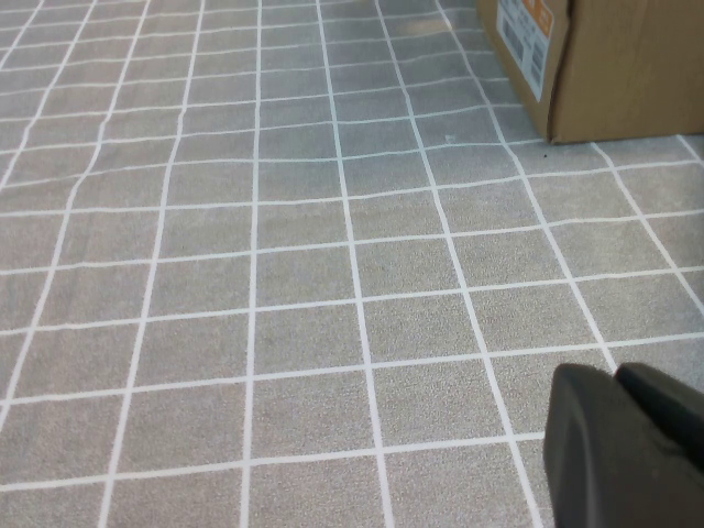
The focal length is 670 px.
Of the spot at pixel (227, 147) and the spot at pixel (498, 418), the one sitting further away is the spot at pixel (227, 147).
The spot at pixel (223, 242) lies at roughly 33.4 centimeters from the camera.
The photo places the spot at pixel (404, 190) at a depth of 36.0 centimeters.
